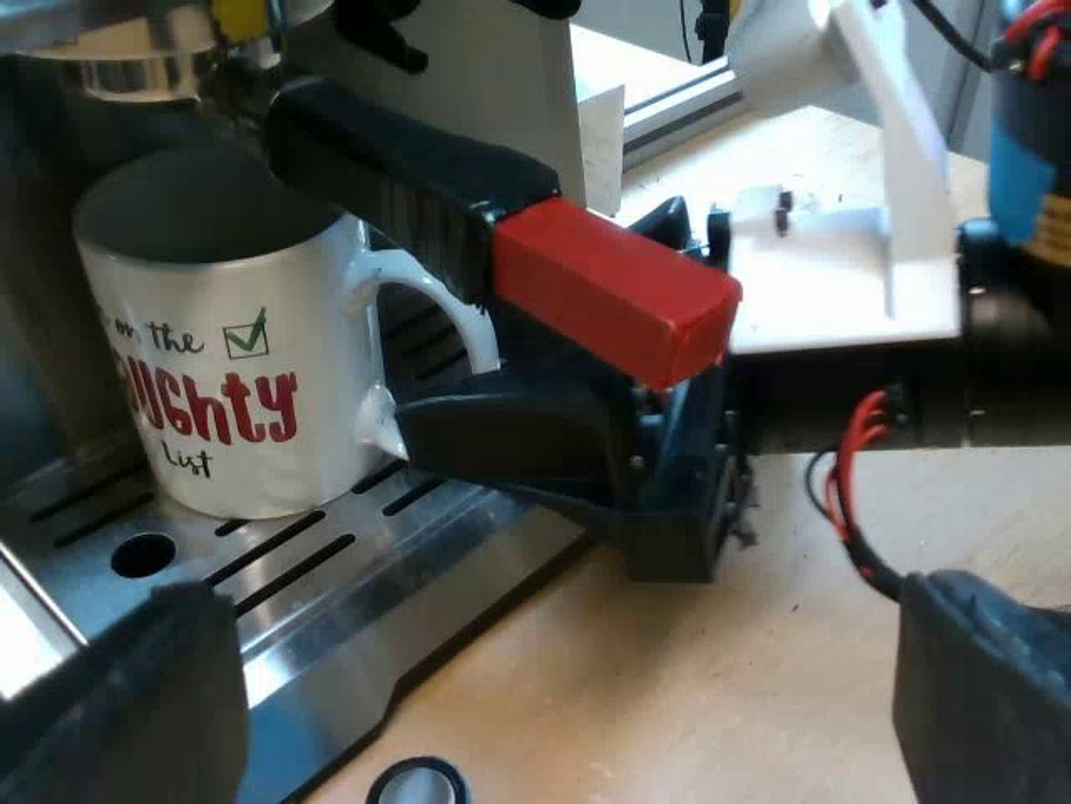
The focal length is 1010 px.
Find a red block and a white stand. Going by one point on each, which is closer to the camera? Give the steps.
Red block: at (611, 293), depth ≈ 17.8 cm
White stand: at (837, 252), depth ≈ 23.5 cm
Depths: 17.8 < 23.5
Answer: red block
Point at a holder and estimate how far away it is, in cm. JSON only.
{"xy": [419, 168], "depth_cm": 20.4}
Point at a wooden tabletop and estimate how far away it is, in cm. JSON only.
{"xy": [703, 687], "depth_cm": 34.5}
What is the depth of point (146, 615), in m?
0.107
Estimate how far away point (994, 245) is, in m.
0.228
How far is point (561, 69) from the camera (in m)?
0.444
